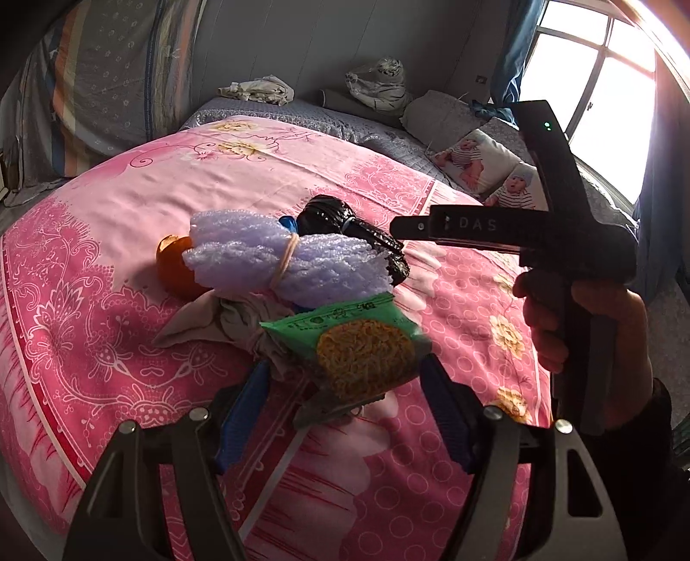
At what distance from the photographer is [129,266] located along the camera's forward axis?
167mm

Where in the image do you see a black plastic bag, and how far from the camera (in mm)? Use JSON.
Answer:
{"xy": [345, 225], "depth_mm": 241}

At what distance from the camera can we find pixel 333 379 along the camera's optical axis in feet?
0.359

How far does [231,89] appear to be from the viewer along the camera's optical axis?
3.925 feet

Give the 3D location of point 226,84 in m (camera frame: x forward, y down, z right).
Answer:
(1.413, -1.616, -0.919)

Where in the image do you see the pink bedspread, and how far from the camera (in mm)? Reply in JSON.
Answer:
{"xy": [130, 194], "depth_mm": 229}

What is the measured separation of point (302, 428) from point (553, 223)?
0.556 ft

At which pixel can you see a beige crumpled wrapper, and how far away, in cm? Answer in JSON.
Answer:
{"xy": [216, 324], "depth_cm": 15.5}

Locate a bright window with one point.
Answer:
[595, 86]

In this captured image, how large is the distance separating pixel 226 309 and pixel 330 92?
6.997 feet

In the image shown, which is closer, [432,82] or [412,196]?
[412,196]

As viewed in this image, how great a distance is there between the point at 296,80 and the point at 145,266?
7.291ft

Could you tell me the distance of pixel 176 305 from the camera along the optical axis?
16.4cm

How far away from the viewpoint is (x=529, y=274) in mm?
139

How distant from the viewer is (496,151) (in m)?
1.069

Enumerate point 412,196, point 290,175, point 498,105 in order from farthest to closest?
point 498,105 → point 412,196 → point 290,175

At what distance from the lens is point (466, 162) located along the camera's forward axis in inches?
44.67

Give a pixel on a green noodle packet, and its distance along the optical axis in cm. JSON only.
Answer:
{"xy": [358, 350], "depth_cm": 11.9}

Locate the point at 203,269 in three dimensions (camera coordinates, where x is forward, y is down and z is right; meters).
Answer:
(0.129, -0.013, -0.077)

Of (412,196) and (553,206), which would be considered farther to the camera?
(412,196)

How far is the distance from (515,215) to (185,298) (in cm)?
21.4

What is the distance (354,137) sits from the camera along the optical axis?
127.0 cm
